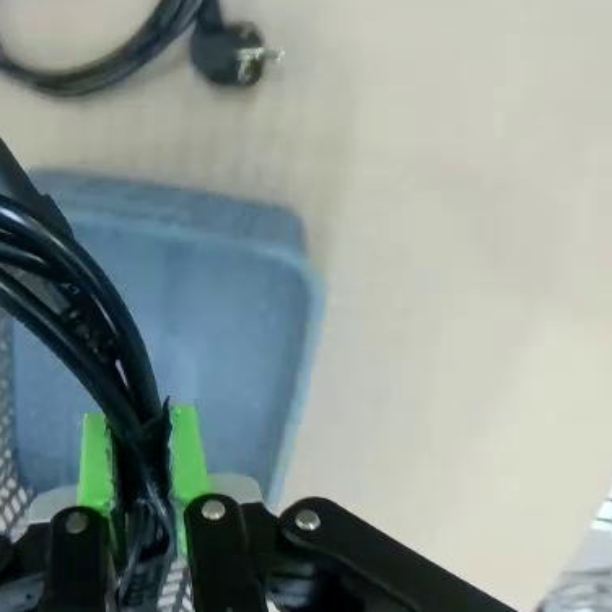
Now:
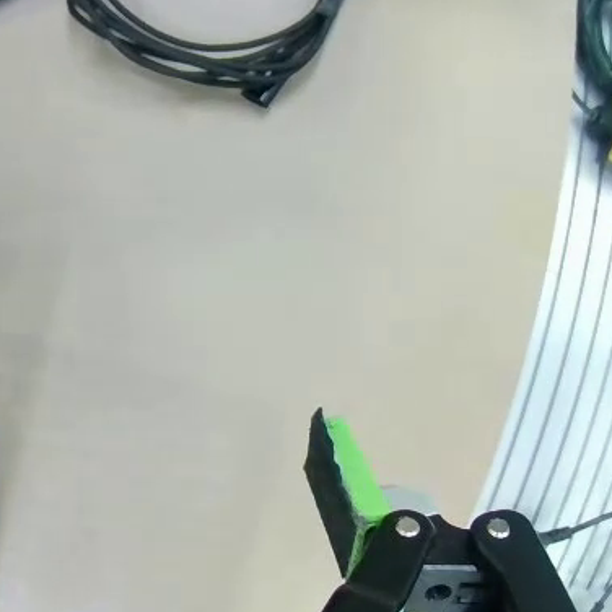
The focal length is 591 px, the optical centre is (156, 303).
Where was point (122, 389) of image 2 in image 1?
[427, 182]
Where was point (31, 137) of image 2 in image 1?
out of view
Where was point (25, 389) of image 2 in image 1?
[336, 188]
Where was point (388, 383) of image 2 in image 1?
out of view
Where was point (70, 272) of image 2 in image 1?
[372, 75]
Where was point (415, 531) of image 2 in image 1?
on the gripper
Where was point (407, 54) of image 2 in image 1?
out of view
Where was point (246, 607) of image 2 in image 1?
[525, 381]
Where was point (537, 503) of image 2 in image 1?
out of view
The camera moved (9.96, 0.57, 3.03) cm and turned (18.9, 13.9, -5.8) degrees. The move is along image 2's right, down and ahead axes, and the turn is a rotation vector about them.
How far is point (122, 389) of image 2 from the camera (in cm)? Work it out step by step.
Match in image 1: (427, 182)
Lens distortion: too large to triangulate
Depth by eye ≈ 33.2 cm
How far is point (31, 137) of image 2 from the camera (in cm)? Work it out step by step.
Match in image 1: out of view, so can't triangulate
Depth by eye ≈ 33.0 cm
